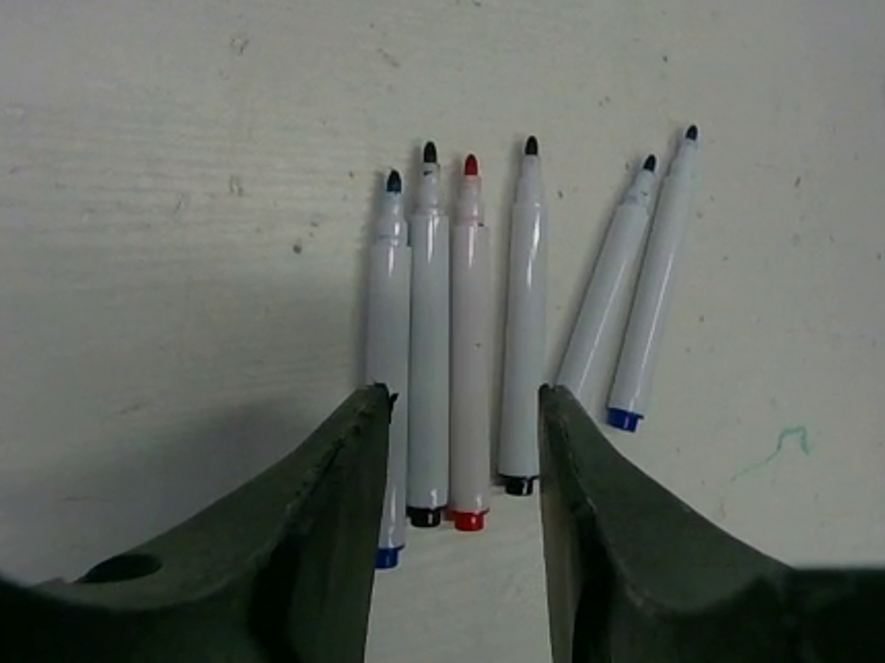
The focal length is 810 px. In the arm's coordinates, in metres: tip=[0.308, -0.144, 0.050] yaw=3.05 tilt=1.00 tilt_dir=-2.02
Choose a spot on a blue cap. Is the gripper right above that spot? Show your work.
Blue cap: at (622, 419)
Spot straight below the gripper: (391, 381)
Error right in the picture ~ 0.062 m
Error up in the picture ~ -0.012 m
Picture right, in the arm's axes = (cos(yaw), sin(yaw)) = (cos(3.05), sin(3.05)) = (-0.996, 0.091)
Picture up, in the arm's axes = (-sin(yaw), cos(yaw)) = (-0.091, -0.996)
Move = error right * picture right + error up * picture up = 0.062 * (-0.996, 0.091) + (-0.012) * (-0.091, -0.996) = (-0.061, 0.018) m
Target = tip + move = (0.308, -0.144) + (-0.061, 0.018) = (0.247, -0.126) m
Length of the move = sqrt((-0.061)**2 + 0.018**2) = 0.064 m
Lined up (within 0.02 m)? 0.064 >= 0.02, so no
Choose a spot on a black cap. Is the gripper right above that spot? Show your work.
Black cap: at (420, 517)
Spot straight below the gripper: (391, 381)
Error right in the picture ~ 0.006 m
Error up in the picture ~ -0.032 m
Picture right, in the arm's axes = (cos(yaw), sin(yaw)) = (cos(3.05), sin(3.05)) = (-0.996, 0.091)
Picture up, in the arm's axes = (-sin(yaw), cos(yaw)) = (-0.091, -0.996)
Move = error right * picture right + error up * picture up = 0.006 * (-0.996, 0.091) + (-0.032) * (-0.091, -0.996) = (-0.003, 0.032) m
Target = tip + move = (0.308, -0.144) + (-0.003, 0.032) = (0.305, -0.112) m
Length of the move = sqrt((-0.003)**2 + 0.032**2) = 0.032 m
Lined up (within 0.02 m)? 0.032 >= 0.02, so no
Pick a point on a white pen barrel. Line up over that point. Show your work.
White pen barrel: at (472, 264)
Spot straight below the gripper: (391, 381)
Error right in the picture ~ 0.019 m
Error up in the picture ~ 0.027 m
Picture right, in the arm's axes = (cos(yaw), sin(yaw)) = (cos(3.05), sin(3.05)) = (-0.996, 0.091)
Picture up, in the arm's axes = (-sin(yaw), cos(yaw)) = (-0.091, -0.996)
Move = error right * picture right + error up * picture up = 0.019 * (-0.996, 0.091) + 0.027 * (-0.091, -0.996) = (-0.021, -0.025) m
Target = tip + move = (0.308, -0.144) + (-0.021, -0.025) = (0.287, -0.169) m
Length of the move = sqrt((-0.021)**2 + (-0.025)**2) = 0.033 m
Already lined up (within 0.02 m)? 0.033 >= 0.02, so no
